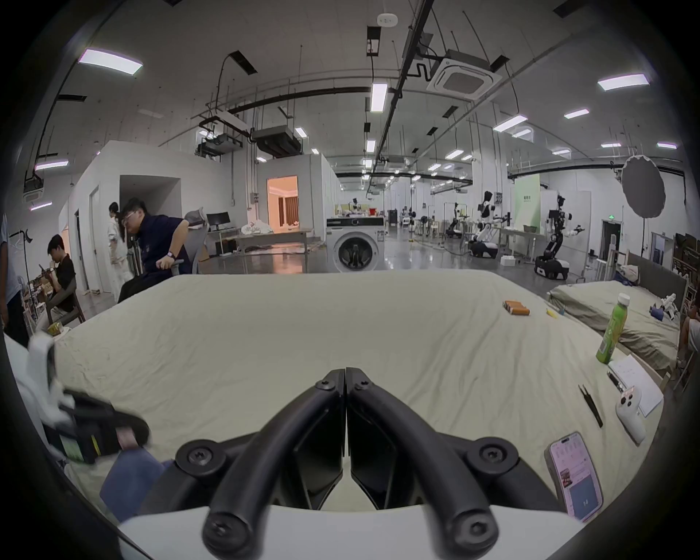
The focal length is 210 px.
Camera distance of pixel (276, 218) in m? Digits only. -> 7.11
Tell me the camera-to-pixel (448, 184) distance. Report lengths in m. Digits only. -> 6.91
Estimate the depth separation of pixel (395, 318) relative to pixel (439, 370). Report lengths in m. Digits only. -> 0.21
